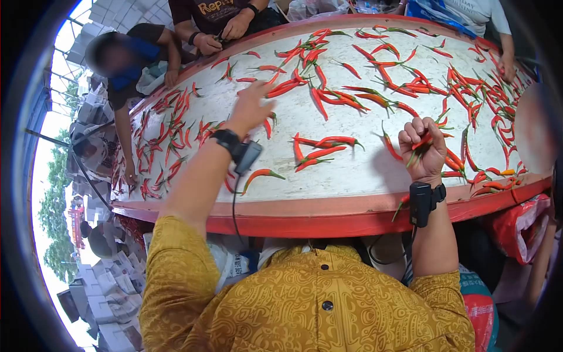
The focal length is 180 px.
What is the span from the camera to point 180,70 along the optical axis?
0.634 m

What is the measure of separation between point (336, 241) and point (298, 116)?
31.1 centimetres

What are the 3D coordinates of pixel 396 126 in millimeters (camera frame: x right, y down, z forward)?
(233, -117, 344)

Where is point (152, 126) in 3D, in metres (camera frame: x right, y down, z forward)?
(-0.662, -0.247, 0.637)

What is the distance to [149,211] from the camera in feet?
1.717

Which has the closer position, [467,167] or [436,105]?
[467,167]

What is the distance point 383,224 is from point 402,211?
46 mm

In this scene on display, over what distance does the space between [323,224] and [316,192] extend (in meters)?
0.068

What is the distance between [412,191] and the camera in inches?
9.02

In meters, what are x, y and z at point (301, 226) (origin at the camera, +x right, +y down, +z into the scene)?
(0.018, 0.095, 0.350)

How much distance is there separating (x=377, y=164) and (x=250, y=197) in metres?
0.290

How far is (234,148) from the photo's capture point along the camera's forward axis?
0.316 meters

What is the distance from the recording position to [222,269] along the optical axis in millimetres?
506

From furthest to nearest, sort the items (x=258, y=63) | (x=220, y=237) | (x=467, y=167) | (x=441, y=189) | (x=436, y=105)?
(x=220, y=237), (x=258, y=63), (x=436, y=105), (x=467, y=167), (x=441, y=189)

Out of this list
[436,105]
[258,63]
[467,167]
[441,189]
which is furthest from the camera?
[258,63]

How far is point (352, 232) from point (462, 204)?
0.874 feet

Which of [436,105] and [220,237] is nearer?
[436,105]

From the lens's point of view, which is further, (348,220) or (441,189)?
(348,220)

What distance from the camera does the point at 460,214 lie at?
0.256 metres

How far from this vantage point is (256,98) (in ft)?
1.144

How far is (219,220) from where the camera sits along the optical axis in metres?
0.407

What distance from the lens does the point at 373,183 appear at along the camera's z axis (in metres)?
0.344

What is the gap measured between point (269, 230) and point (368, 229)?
0.201m
